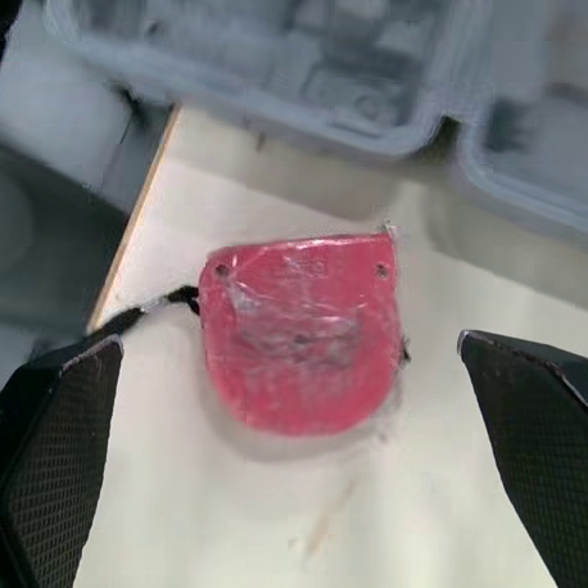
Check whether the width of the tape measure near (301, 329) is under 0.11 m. yes
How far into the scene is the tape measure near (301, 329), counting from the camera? about 141 mm
